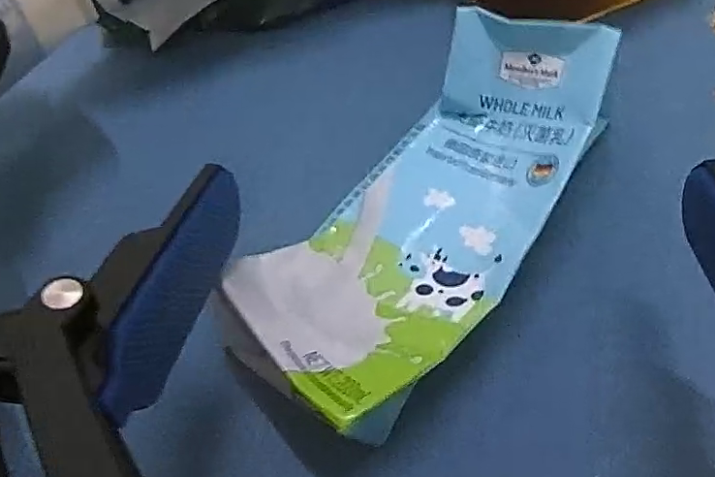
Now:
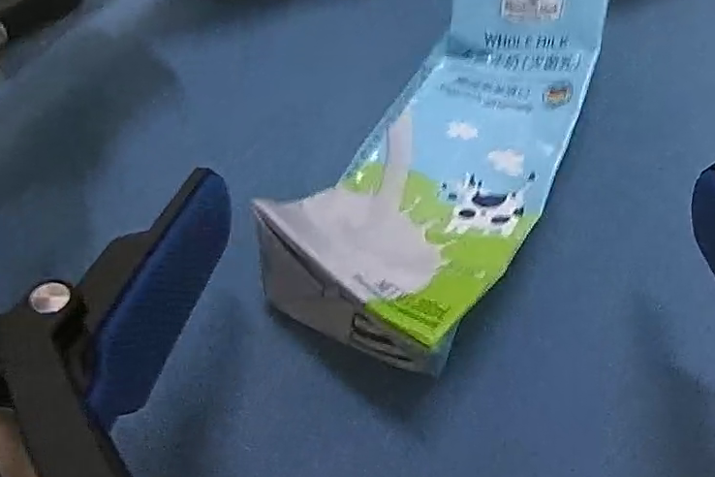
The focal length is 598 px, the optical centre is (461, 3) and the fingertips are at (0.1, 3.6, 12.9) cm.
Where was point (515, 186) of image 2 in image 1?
[480, 266]
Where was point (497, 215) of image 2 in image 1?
[454, 296]
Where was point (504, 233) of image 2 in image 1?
[456, 316]
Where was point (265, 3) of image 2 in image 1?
[205, 61]
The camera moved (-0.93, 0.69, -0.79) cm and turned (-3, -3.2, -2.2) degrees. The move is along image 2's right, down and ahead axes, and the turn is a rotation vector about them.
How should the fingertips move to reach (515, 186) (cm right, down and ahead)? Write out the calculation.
Same point in image 1: (480, 266)
Lens distortion: too large to triangulate
Depth ≈ 13.6 cm
Right of the camera ≈ 1.3 cm
Down from the camera ≈ 4.3 cm
From the fingertips = (right, down, depth) - fingertips = (1.3, 4.3, 13.6) - (0.1, 3.6, 12.9) = (1.2, 0.7, 0.7) cm
Is that point where the fingertips would close? yes
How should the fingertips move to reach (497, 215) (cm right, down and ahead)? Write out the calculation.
Same point in image 1: (454, 296)
Lens distortion: too large to triangulate
Depth ≈ 12.9 cm
Right of the camera ≈ 0.8 cm
Down from the camera ≈ 4.8 cm
From the fingertips = (right, down, depth) - fingertips = (0.8, 4.8, 12.9) - (0.1, 3.6, 12.9) = (0.7, 1.2, 0.0) cm
Is that point where the fingertips would close? maybe
